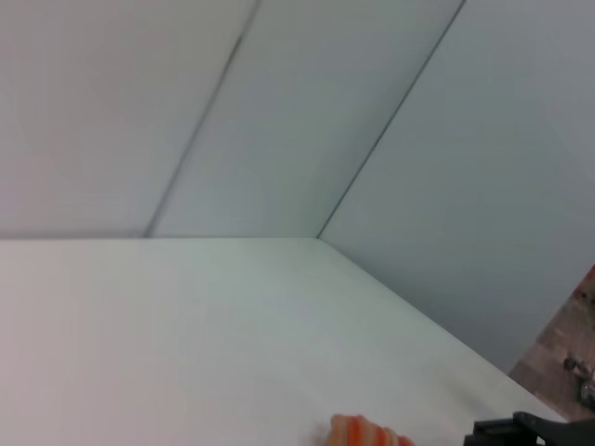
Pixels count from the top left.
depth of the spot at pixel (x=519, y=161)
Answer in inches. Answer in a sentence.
From the lens, the spot at pixel (x=519, y=161) is about 30.2 in away.
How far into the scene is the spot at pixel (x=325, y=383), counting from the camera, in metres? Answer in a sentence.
The estimated depth of the spot at pixel (x=325, y=383) from the camera is 0.480 m.
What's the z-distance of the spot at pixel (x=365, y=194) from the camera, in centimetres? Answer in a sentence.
From the viewpoint of this photo, the spot at pixel (x=365, y=194) is 84.6 cm away.
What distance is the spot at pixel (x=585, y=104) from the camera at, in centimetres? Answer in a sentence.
The distance from the camera to the spot at pixel (x=585, y=104) is 73.6 cm.
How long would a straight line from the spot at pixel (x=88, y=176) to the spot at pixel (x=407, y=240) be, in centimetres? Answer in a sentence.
In the real scene, the spot at pixel (x=88, y=176) and the spot at pixel (x=407, y=240) are separated by 50.2 cm, point to point.
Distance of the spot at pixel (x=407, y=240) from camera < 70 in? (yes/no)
Yes.
